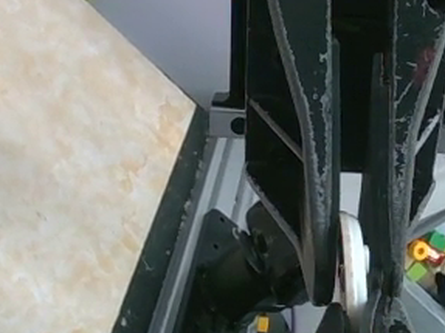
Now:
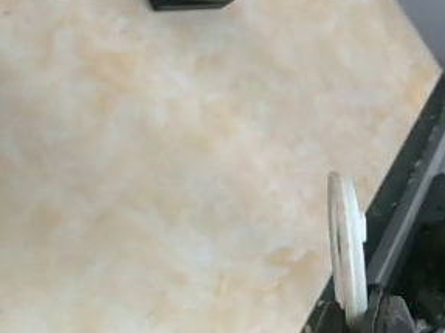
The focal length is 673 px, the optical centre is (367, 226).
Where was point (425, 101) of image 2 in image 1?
[182, 140]
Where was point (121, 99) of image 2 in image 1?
out of view
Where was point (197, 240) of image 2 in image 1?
out of view
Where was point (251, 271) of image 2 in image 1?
out of view
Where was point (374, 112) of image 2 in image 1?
[125, 165]
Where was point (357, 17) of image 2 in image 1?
[87, 71]
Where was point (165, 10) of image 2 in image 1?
out of view
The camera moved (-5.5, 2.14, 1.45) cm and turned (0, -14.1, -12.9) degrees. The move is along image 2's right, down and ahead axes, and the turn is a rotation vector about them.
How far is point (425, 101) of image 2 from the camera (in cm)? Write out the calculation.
In image 1: (182, 140)
Lens distortion: small
With the camera's turn undone = (182, 140) rotated by (0, 14.1, 12.9) degrees = (374, 123)
Disparity in x = 374 − 425 = -51 px
Pixels from centre = 374 − 367 = 7 px
Depth = (focal length × move right − pixels from centre × move ahead) / disparity = (673 × (-5.5) − 7 × 1.45) / (-51) = (-3701.5 − 10.15) / (-51) = -3711.65 / (-51) = 72.8 cm
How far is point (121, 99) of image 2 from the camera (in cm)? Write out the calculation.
In image 1: out of view, so can't triangulate
Depth by eye ≈ 40.5 cm
